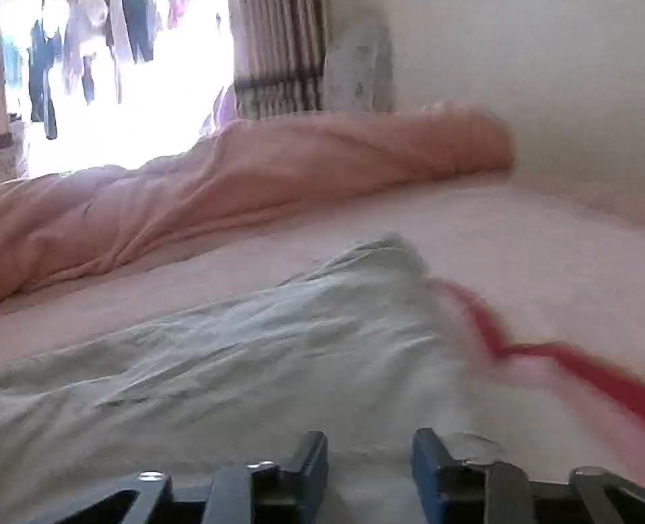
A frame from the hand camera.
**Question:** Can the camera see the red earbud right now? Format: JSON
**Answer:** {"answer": false}

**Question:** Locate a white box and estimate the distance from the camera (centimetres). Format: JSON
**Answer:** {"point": null, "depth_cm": null}

